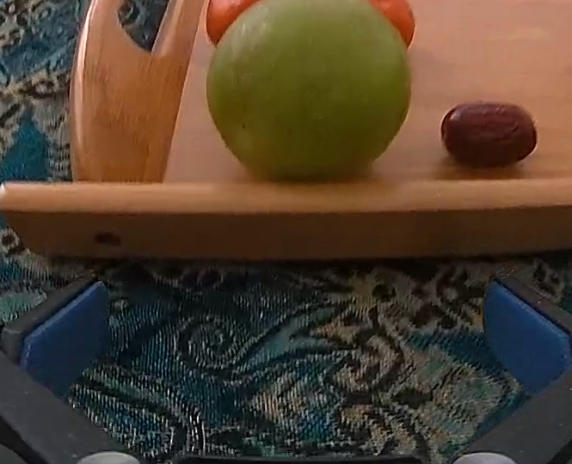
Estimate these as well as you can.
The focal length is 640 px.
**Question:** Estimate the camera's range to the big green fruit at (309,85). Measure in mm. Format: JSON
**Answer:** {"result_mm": 165}

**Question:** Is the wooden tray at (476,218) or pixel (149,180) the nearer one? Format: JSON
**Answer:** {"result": "wooden tray at (476,218)"}

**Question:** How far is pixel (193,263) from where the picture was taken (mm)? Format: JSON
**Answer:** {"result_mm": 185}

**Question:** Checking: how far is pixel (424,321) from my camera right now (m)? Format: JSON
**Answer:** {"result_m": 0.171}

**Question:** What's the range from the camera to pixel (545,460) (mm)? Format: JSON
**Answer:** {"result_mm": 65}

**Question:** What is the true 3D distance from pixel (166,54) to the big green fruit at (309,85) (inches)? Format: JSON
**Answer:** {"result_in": 3.8}

